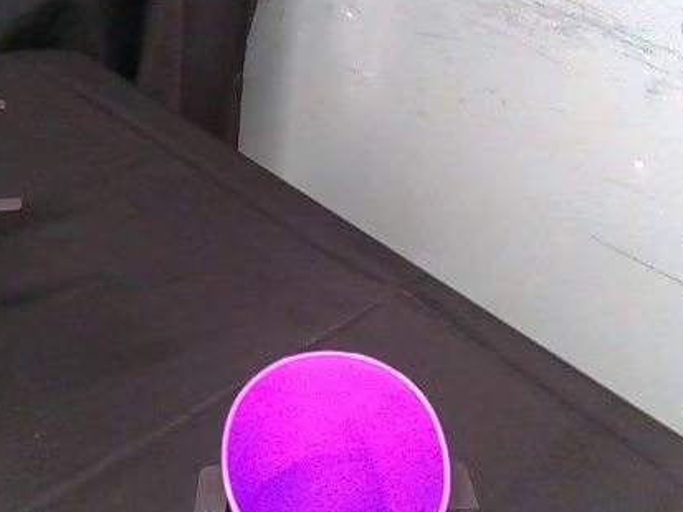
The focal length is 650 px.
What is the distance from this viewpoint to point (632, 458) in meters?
0.40

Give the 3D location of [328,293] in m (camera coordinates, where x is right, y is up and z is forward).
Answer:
(-0.010, -0.028, 0.482)

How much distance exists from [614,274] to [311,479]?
0.58 m

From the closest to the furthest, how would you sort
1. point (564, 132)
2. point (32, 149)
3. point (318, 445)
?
point (318, 445) < point (32, 149) < point (564, 132)

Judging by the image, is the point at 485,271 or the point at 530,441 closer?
the point at 530,441

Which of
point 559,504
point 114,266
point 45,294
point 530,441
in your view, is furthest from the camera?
point 114,266

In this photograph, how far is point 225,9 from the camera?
80.5 centimetres

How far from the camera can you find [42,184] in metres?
0.55

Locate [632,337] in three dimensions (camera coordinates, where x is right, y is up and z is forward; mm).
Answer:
(304, -87, 702)

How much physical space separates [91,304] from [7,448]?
0.12 meters

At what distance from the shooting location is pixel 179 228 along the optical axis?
1.715ft

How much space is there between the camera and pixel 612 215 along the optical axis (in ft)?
2.23

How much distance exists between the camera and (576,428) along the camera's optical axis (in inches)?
16.03

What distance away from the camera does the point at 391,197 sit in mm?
890

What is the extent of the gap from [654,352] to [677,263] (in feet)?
0.34

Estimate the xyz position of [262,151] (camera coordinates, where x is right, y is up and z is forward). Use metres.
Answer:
(-0.130, 0.170, 1.057)

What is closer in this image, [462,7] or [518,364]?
[518,364]

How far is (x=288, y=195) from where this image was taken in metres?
0.59

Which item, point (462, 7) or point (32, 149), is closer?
point (32, 149)

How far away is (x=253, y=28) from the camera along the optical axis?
97.8 cm

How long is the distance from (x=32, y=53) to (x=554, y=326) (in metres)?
0.70

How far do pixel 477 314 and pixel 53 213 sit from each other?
342mm

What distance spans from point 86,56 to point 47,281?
447mm
